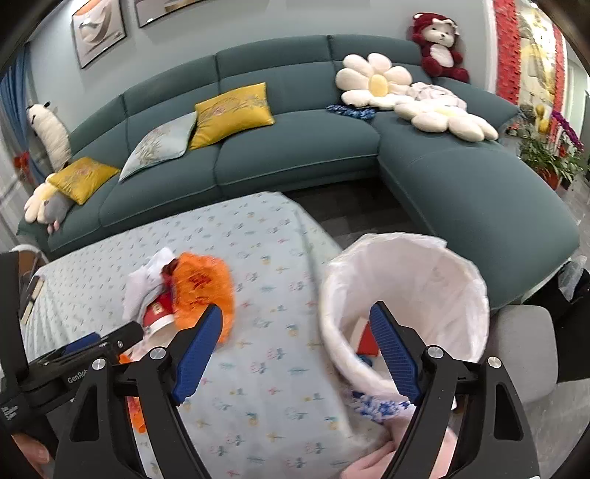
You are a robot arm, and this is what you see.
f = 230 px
Looking through the camera, pixel (232, 258) is about 40 centimeters away.
Judging by eye, pixel (371, 433) is 25 centimeters from the camera.
Relative to the camera, pixel (221, 78) sits at a depth of 107 centimeters.
The estimated depth of pixel (341, 188) from the camera is 122 centimeters.
The depth of pixel (198, 69) is 100 centimeters.
Between pixel (328, 394) and pixel (196, 175), the one closer to the camera is pixel (328, 394).
The distance separating pixel (328, 394) and pixel (198, 69) is roughly 163 centimeters.
